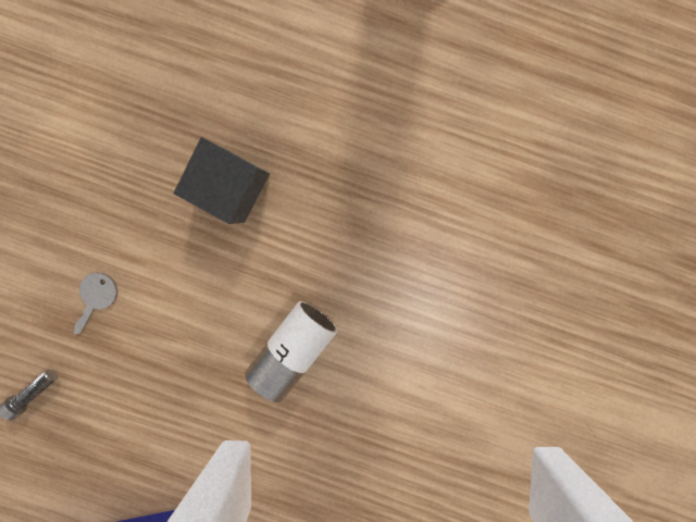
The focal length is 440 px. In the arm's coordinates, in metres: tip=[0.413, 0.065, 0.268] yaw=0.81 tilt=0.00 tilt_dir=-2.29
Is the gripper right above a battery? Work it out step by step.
Battery: at (289, 352)
Spot straight below the gripper: (367, 305)
Gap right in the image: about -0.051 m
Gap up in the image: about -0.025 m
Image right, in the arm's axes = (cos(yaw), sin(yaw)) = (cos(0.81), sin(0.81)) = (0.689, 0.724)
Image up, in the arm's axes = (-sin(yaw), cos(yaw)) = (-0.724, 0.689)
Move = gap right * image right + gap up * image up = -0.051 * (0.689, 0.724) + (-0.025) * (-0.724, 0.689) = (-0.017, -0.054) m
New position = tip + move = (0.413, 0.065) + (-0.017, -0.054) = (0.396, 0.011) m
Length of the move = sqrt((-0.017)^2 + (-0.054)^2) = 0.057 m
Lined up (within 0.02 m)? 0.057 >= 0.02, so no
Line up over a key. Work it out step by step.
Key: at (96, 296)
Spot straight below the gripper: (367, 305)
Gap right in the image: about -0.192 m
Gap up in the image: about 0.003 m
Image right, in the arm's axes = (cos(yaw), sin(yaw)) = (cos(0.81), sin(0.81)) = (0.689, 0.724)
Image up, in the arm's axes = (-sin(yaw), cos(yaw)) = (-0.724, 0.689)
Move = gap right * image right + gap up * image up = -0.192 * (0.689, 0.724) + 0.003 * (-0.724, 0.689) = (-0.134, -0.137) m
New position = tip + move = (0.413, 0.065) + (-0.134, -0.137) = (0.279, -0.072) m
Length of the move = sqrt((-0.134)^2 + (-0.137)^2) = 0.192 m
Lined up to begin with (within 0.02 m)? 0.192 >= 0.02, so no
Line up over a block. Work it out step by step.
Block: at (221, 183)
Spot straight below the gripper: (367, 305)
Gap right in the image: about -0.091 m
Gap up in the image: about 0.081 m
Image right, in the arm's axes = (cos(yaw), sin(yaw)) = (cos(0.81), sin(0.81)) = (0.689, 0.724)
Image up, in the arm's axes = (-sin(yaw), cos(yaw)) = (-0.724, 0.689)
Move = gap right * image right + gap up * image up = -0.091 * (0.689, 0.724) + 0.081 * (-0.724, 0.689) = (-0.121, -0.010) m
New position = tip + move = (0.413, 0.065) + (-0.121, -0.010) = (0.292, 0.055) m
Length of the move = sqrt((-0.121)^2 + (-0.010)^2) = 0.121 m
Lined up to begin with (within 0.02 m)? 0.121 >= 0.02, so no
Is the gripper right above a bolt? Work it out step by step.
Bolt: at (26, 396)
Spot straight below the gripper: (367, 305)
Gap right in the image: about -0.240 m
Gap up in the image: about -0.067 m
Image right, in the arm's axes = (cos(yaw), sin(yaw)) = (cos(0.81), sin(0.81)) = (0.689, 0.724)
Image up, in the arm's axes = (-sin(yaw), cos(yaw)) = (-0.724, 0.689)
Move = gap right * image right + gap up * image up = -0.240 * (0.689, 0.724) + (-0.067) * (-0.724, 0.689) = (-0.117, -0.220) m
New position = tip + move = (0.413, 0.065) + (-0.117, -0.220) = (0.296, -0.155) m
Length of the move = sqrt((-0.117)^2 + (-0.220)^2) = 0.249 m
Lined up (within 0.02 m)? 0.249 >= 0.02, so no
